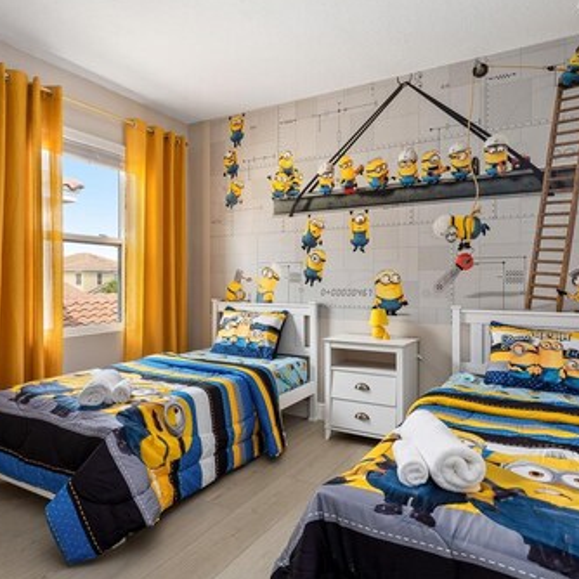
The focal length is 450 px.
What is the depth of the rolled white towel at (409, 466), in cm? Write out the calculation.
Opposite edges: (403, 439), (411, 487)
Physical size ≈ 13.2 cm
Size in the image = √((411 - 403)² + (487 - 439)²) = 49 px
Distance from the camera = focal length × physical size / size in the image = 450 × 13.2 / 49 = 121.2 cm
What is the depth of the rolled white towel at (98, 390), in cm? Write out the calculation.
Opposite edges: (79, 403), (122, 377)
Physical size ≈ 23.5 cm
Size in the image = √((122 - 79)² + (403 - 377)²) = 50 px
Distance from the camera = focal length × physical size / size in the image = 450 × 23.5 / 50 = 211.5 cm
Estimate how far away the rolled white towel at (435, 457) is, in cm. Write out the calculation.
Opposite edges: (397, 462), (485, 462)
Physical size ≈ 23.5 cm
Size in the image = 485 - 397 = 88 px
Distance from the camera = focal length × physical size / size in the image = 450 × 23.5 / 88 = 120.2 cm
